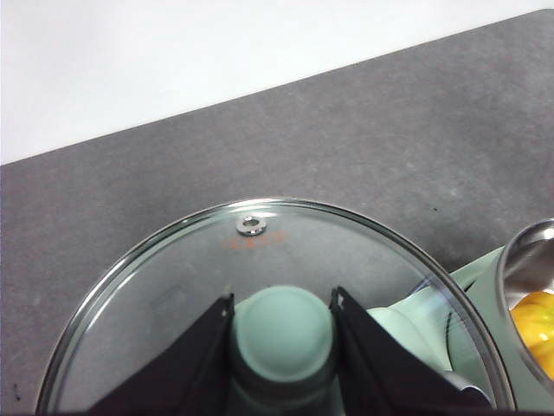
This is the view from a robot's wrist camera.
Does the point at column 145, row 49 appear deeper in the image than the point at column 260, row 106?
No.

Does the point at column 449, row 225 appear deeper in the image than the point at column 367, row 301?
Yes.

Does the point at column 316, row 231 appear deeper in the image than the point at column 306, row 368?
Yes.

I want to know how far the point at column 164, row 35 is from the camera. Measure in millimeters. No need to be exact.
Roughly 463 mm.

Find the distance between the point at column 145, row 49 and the point at column 367, row 301. Measure in millimeters. No need to be exact.
Roughly 426 mm.

What's the as-the-crow-flies distance from the point at column 449, row 225 to the point at column 260, row 106, in millimeters? No need to be exact.
Roughly 306 mm.

How far off is the point at column 316, row 231 from the point at column 306, row 368, in millimeters? No need to be exact.
Roughly 81 mm.

